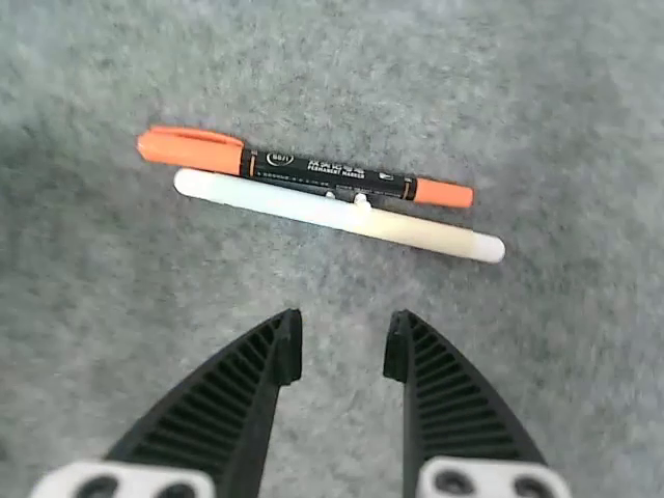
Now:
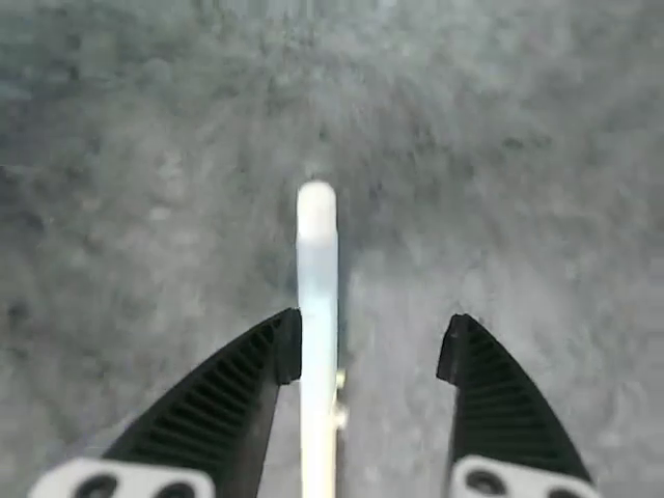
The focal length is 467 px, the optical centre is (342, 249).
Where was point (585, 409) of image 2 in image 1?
[333, 449]
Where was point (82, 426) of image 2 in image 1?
out of view
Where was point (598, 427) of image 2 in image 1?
[346, 467]
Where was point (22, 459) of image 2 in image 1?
out of view
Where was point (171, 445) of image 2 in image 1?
on the gripper
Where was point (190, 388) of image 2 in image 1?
on the gripper
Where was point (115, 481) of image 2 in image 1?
on the gripper
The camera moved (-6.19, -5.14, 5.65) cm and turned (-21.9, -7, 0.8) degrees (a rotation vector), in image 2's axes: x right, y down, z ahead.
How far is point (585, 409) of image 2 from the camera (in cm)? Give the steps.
In image 1: (333, 449)
Lens distortion: small
With the camera's turn undone = (333, 449) rotated by (21.9, 7, -0.8) degrees = (391, 259)
Shift in x = 391 − 585 = -194 px
Pixels from centre = 391 − 342 = 49 px
Depth = (focal length × move right − pixels from centre × move ahead) ÷ shift = (467 × (-6.19) − 49 × 5.65) ÷ (-194) = (-2890.73 − 276.85) ÷ (-194) = -3167.58 ÷ (-194) = 16.3 cm
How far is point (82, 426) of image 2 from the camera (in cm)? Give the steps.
In image 1: out of view, so can't triangulate
Depth by eye ≈ 17.1 cm
